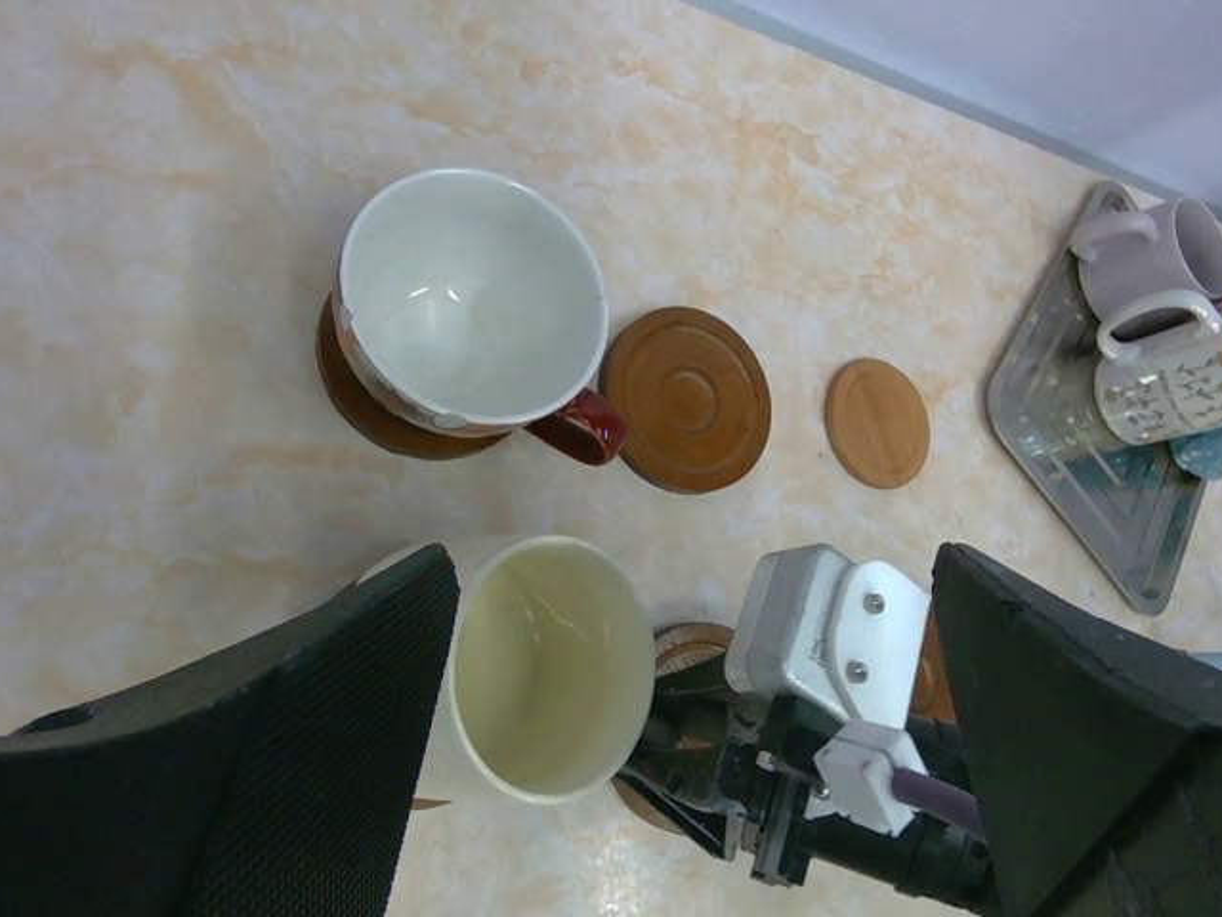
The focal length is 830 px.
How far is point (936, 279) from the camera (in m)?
0.631
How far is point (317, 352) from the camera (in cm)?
38.1
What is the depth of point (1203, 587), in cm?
74.3
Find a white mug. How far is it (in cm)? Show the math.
Position in the image: (541, 711)
Opposite edges: (528, 800), (555, 538)
Span in the image = sqrt((555 - 528)^2 + (800 - 538)^2) = 263 px
Physical span: about 8.8 cm
Distance = focal length * physical span / span in the image = 830 * 8.8 / 263 = 27.8 cm
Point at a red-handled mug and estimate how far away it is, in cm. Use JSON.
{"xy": [468, 297], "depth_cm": 40.4}
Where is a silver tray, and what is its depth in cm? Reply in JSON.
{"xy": [1127, 497], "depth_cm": 70.3}
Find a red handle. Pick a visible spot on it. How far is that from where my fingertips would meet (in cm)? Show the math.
Where the fingertips would meet: at (693, 566), depth: about 14.9 cm
Red handle: at (581, 430), depth: about 36.4 cm
Ahead = object depth - fingertip depth = 36.4 - 14.9 = 21.5 cm
Right of the fingertips: about -4.9 cm
Down from the fingertips: about -3.1 cm
Straight-line distance = sqrt(ahead^2 + right^2 + down^2) = sqrt(21.5^2 + (-4.9)^2 + (-3.1)^2) = 22.3 cm
